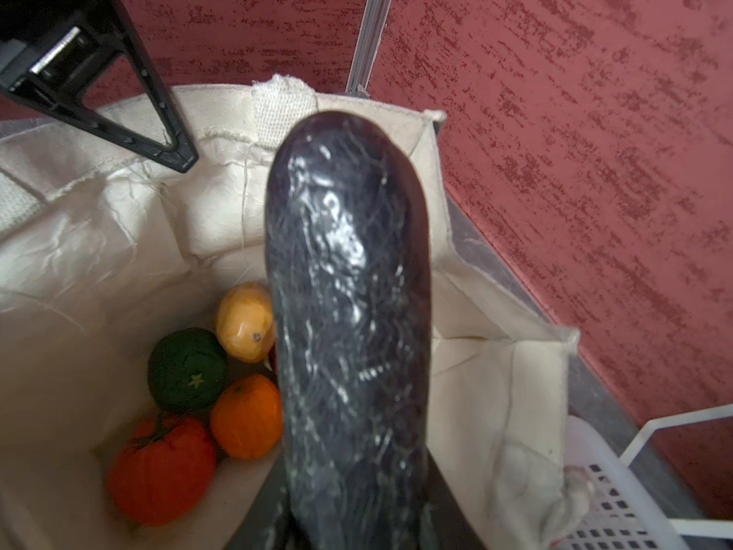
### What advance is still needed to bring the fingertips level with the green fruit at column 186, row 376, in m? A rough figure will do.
Still 0.13 m.

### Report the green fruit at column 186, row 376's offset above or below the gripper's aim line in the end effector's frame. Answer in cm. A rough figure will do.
It's 10 cm down.

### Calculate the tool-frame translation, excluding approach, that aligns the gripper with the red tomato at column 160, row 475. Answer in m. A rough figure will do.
You'd move 0.13 m to the left and 0.14 m down.

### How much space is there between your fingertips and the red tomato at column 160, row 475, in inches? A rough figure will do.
8 in away.

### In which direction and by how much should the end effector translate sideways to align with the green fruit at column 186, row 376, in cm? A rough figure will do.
Roughly 13 cm to the left.

